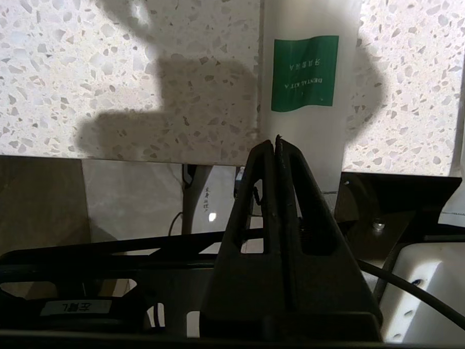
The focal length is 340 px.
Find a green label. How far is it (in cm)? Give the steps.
Pixel: (304, 57)
Endpoints: (303, 105), (306, 39)
Size in pixels = √((306 − 303)² + (105 − 39)²) = 66 px
Physical size ≈ 2.6 cm
Distance from the camera = focal length × physical size ÷ size in pixels = 340 × 2.6 ÷ 66 = 13.4 cm
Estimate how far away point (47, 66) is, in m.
0.131
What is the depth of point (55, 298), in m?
0.215
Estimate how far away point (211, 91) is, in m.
0.143
